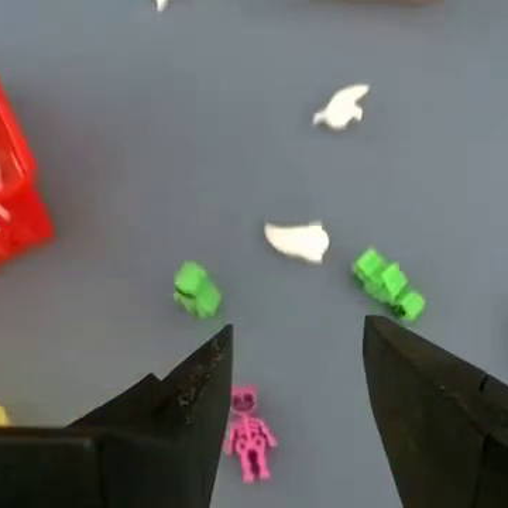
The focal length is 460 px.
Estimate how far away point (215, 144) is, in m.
0.245
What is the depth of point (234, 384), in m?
0.191
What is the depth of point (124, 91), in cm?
26.3
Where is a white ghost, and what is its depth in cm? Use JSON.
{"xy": [343, 110], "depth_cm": 24.6}
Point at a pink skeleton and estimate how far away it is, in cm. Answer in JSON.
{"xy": [249, 439], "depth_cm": 17.1}
